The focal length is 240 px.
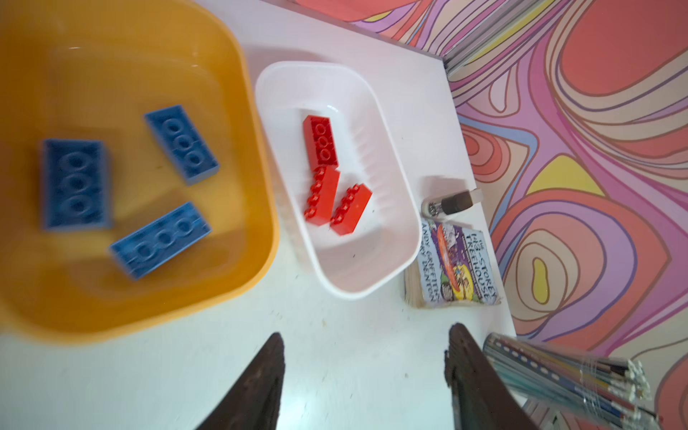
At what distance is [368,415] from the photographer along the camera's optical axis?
297mm

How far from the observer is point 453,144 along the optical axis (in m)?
0.520

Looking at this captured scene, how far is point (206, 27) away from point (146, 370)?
0.288 metres

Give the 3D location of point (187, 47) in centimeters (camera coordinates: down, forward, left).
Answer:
(-15.3, 24.3, 16.1)

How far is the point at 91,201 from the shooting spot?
18.4 centimetres

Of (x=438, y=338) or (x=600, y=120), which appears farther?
(x=600, y=120)

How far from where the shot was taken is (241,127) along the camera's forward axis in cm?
24.9

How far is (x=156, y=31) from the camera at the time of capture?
0.223 meters

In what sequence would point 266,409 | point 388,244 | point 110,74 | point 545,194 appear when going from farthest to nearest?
point 545,194 > point 388,244 > point 110,74 > point 266,409

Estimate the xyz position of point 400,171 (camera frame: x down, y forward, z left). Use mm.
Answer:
(-48, 318, -71)

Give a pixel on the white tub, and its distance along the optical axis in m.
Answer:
[357,260], 0.328 m

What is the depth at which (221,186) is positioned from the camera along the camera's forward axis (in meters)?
0.254

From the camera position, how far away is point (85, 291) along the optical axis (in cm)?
18.4

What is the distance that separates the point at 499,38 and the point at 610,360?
577mm

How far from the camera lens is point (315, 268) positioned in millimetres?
227

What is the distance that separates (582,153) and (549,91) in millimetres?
127

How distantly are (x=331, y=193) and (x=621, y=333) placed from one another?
562mm

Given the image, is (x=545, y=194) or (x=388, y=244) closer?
(x=388, y=244)
